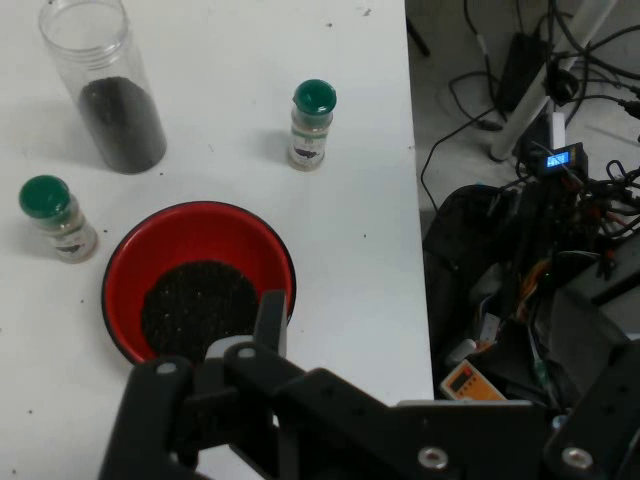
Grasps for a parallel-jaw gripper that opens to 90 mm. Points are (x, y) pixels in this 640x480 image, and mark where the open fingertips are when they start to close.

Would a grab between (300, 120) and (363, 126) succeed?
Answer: No

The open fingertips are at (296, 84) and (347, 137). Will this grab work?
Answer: Yes

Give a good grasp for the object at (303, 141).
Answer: [[281, 111], [344, 118]]

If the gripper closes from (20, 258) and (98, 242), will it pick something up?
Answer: No

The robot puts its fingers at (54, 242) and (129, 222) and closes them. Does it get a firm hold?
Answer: No

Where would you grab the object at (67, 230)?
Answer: [[22, 231], [87, 190]]

